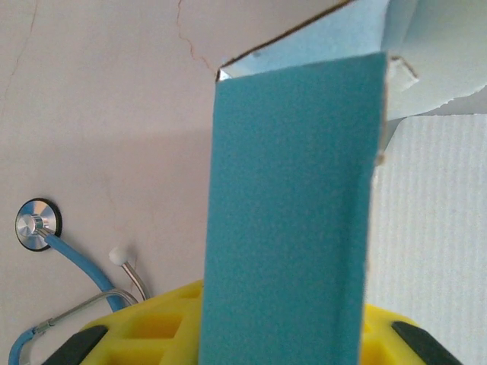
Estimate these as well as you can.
Query: What's the approach-axis offset to the stethoscope at x=38, y=220 from the fingertips?
Result: about 14.1 cm
Query: Measure the gap from the fingertips to the thin card paper box at x=300, y=115.
Result: about 6.9 cm
Query: Is the gripper to the left of the stethoscope at x=38, y=220 in the image?
Result: no
